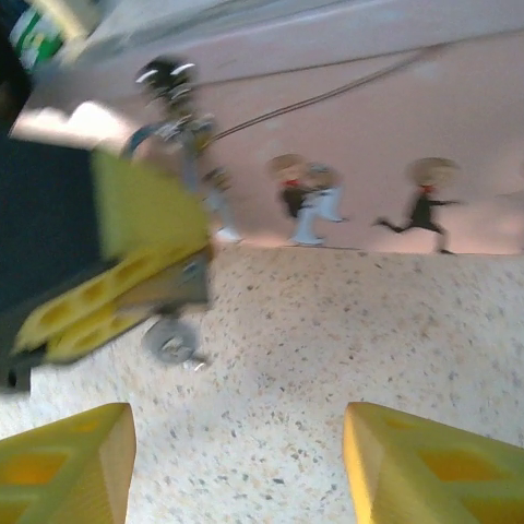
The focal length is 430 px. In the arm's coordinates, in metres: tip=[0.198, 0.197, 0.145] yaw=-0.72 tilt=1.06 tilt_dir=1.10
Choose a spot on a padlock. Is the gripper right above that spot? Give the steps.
Padlock: at (180, 282)
Going straight down, the gripper lands at: (355, 476)
Gap right in the image ≈ -0.022 m
Gap up in the image ≈ 0.045 m
Image right, in the arm's axes = (cos(yaw), sin(yaw)) = (cos(-0.72), sin(-0.72)) = (0.752, -0.659)
Image up, in the arm's axes = (-sin(yaw), cos(yaw)) = (0.659, 0.752)
Move = gap right * image right + gap up * image up = -0.022 * (0.752, -0.659) + 0.045 * (0.659, 0.752) = (0.013, 0.048) m
New position = tip + move = (0.198, 0.197) + (0.013, 0.048) = (0.211, 0.245) m
Length of the move = sqrt(0.013^2 + 0.048^2) = 0.050 m
Lined up (within 0.02 m)? 0.050 >= 0.02, so no
